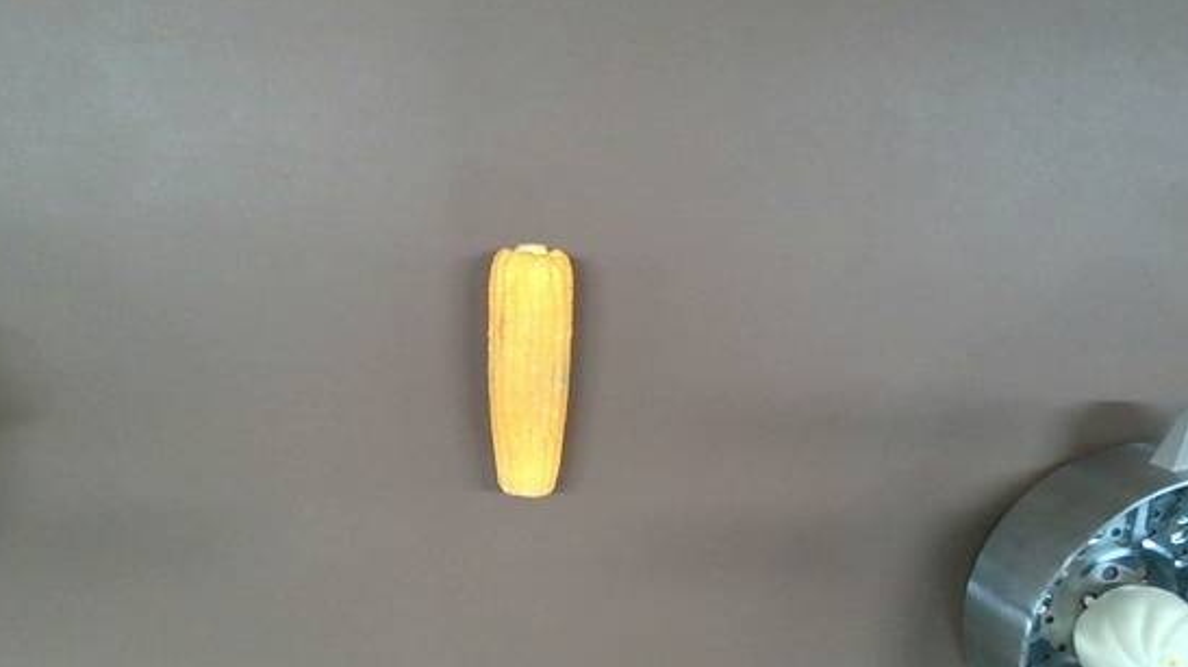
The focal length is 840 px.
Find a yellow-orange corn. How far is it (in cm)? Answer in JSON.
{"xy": [531, 372], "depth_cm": 50.3}
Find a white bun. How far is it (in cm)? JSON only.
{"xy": [1145, 637], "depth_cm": 55.1}
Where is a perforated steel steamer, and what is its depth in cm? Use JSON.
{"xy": [1026, 605], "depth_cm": 51.6}
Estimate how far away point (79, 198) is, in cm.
51.5
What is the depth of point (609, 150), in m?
0.519
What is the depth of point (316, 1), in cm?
49.5
